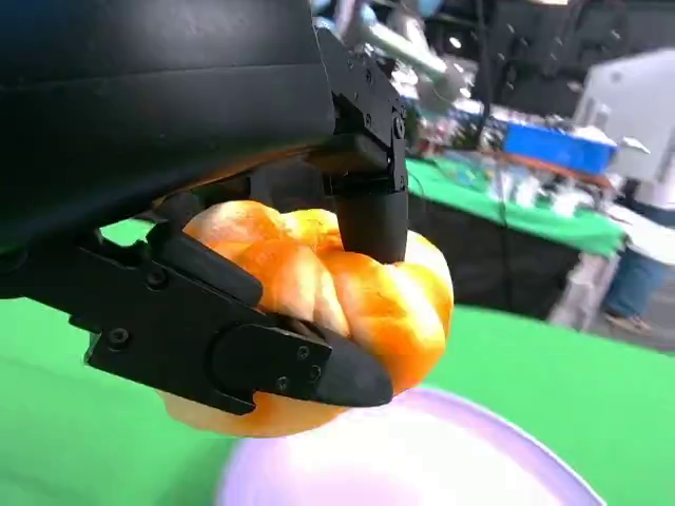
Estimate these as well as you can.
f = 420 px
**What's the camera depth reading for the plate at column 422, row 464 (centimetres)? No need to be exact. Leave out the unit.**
24

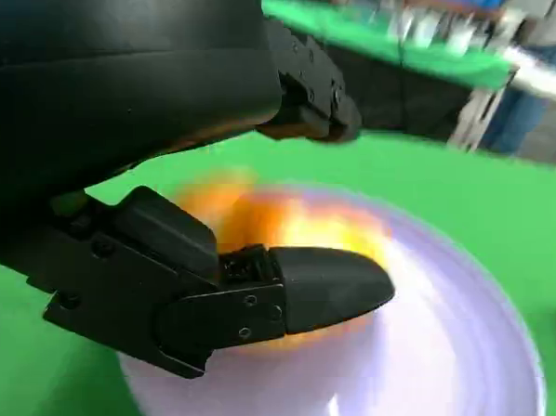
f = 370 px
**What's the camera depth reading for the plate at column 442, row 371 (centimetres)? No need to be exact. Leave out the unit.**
18

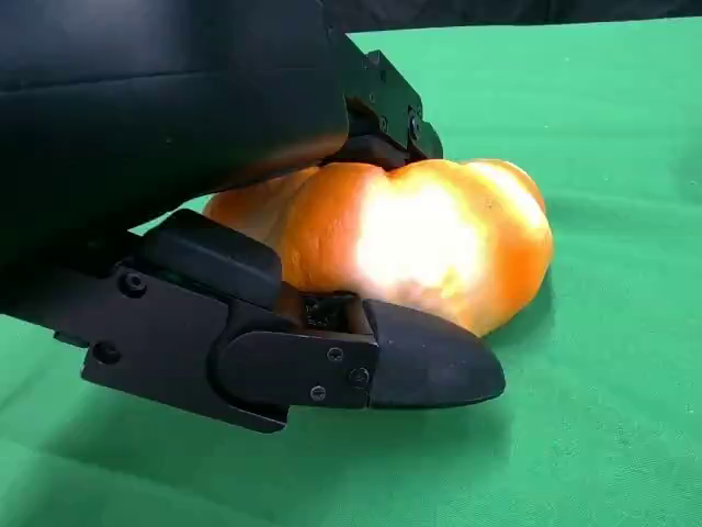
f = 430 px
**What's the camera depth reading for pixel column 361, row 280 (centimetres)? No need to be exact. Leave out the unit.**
11

